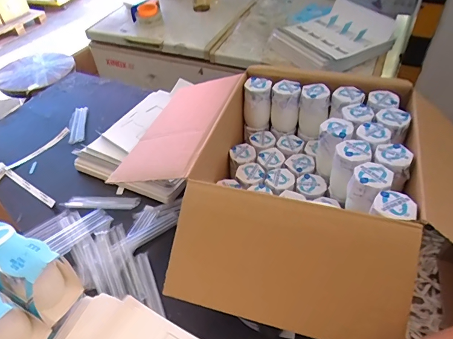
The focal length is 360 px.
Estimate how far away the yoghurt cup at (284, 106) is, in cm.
72.9
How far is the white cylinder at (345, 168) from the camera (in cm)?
58.8
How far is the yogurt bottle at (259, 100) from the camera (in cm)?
74.3
